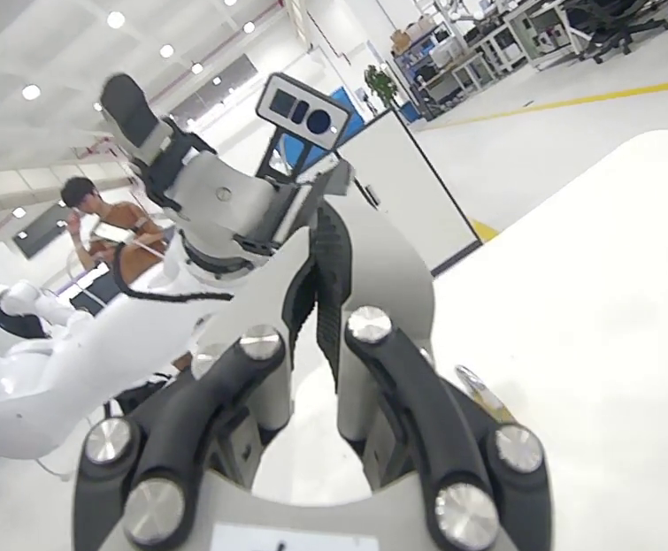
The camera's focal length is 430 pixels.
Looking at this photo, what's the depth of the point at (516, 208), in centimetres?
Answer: 262
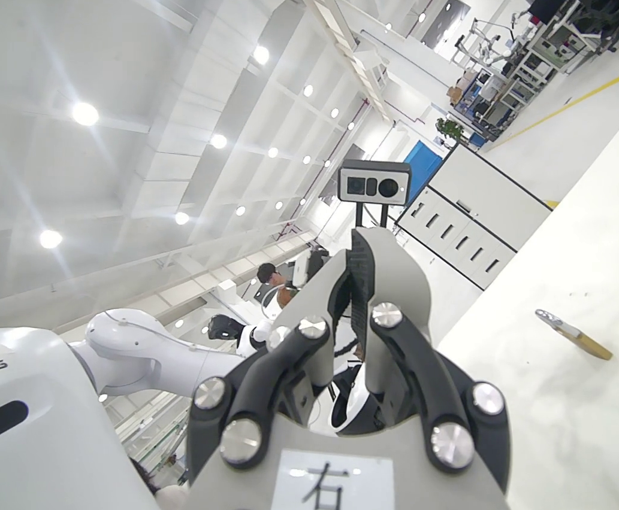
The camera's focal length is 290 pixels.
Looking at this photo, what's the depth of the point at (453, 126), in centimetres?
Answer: 570
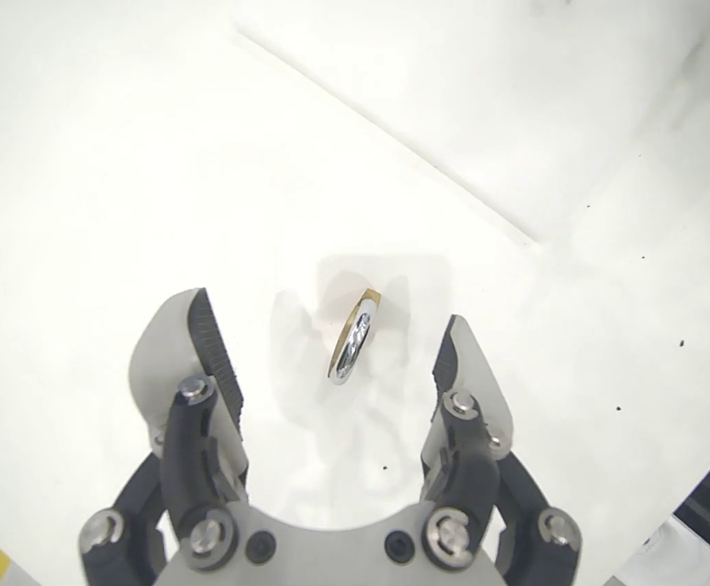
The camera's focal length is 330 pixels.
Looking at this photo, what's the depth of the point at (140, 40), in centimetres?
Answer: 18
